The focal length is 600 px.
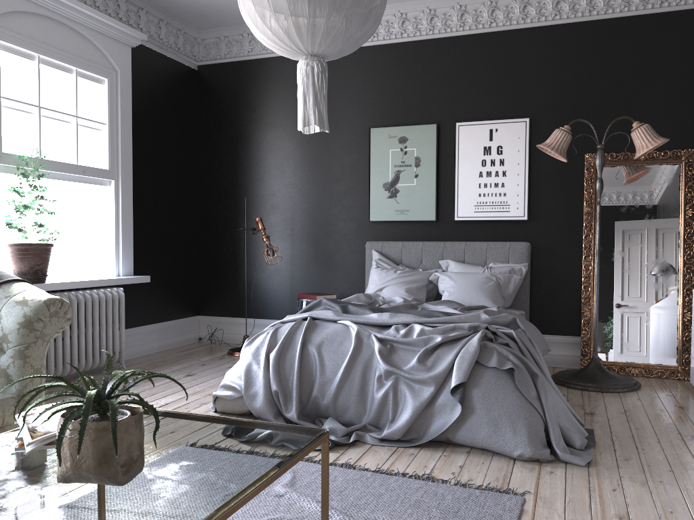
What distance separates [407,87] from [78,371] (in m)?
5.69

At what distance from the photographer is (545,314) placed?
6.29 metres

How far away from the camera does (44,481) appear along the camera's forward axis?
174 centimetres

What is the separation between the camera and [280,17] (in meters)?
2.91

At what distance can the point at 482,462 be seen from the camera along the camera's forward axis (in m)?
3.49

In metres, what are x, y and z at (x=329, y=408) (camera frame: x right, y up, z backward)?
(-0.12, -0.92, -4.03)

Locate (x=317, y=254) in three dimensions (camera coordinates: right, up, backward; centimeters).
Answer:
(-35, 20, -717)

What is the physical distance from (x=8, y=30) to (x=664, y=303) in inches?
250

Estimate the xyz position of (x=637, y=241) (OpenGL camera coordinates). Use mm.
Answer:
(2837, 299, -5870)

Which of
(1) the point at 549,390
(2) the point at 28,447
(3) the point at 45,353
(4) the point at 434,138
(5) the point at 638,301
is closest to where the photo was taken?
(2) the point at 28,447

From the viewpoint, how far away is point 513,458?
3550 millimetres

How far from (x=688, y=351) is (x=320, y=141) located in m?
4.44

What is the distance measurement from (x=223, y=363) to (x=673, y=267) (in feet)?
15.0

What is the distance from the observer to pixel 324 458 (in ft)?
7.36

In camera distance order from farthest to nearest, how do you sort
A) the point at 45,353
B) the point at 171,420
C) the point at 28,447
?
the point at 45,353 > the point at 171,420 > the point at 28,447

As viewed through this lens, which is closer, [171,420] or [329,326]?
[171,420]

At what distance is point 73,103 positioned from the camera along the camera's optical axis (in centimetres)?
566

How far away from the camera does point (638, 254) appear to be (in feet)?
19.2

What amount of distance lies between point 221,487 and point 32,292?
2.43 m

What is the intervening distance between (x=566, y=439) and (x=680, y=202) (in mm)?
3205

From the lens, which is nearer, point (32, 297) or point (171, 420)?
point (171, 420)

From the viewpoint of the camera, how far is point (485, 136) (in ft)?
20.9

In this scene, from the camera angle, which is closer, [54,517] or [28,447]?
[54,517]
